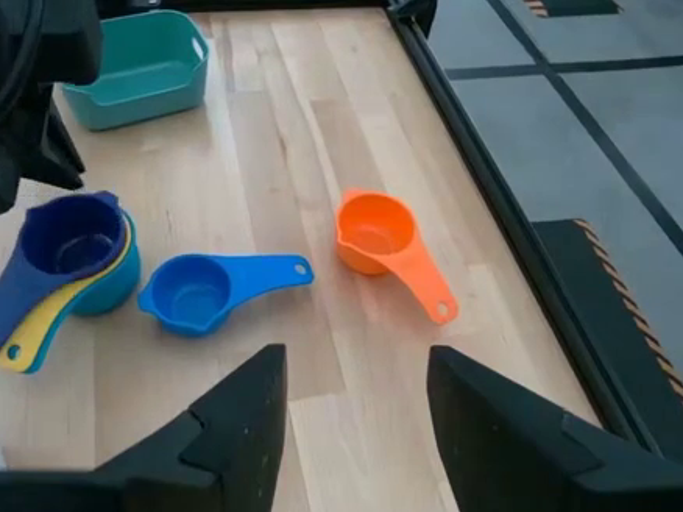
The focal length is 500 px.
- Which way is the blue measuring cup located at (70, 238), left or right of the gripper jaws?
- Left.
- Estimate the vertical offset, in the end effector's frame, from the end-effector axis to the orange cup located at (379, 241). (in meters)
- 0.080 meters down.
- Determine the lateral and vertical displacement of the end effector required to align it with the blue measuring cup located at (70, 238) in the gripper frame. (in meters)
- 0.205 meters left and 0.060 meters down.
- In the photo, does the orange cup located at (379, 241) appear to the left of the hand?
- No.
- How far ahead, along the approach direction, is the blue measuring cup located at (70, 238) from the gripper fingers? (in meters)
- 0.294 meters.
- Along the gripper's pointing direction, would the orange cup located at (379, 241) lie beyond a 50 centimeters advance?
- No.
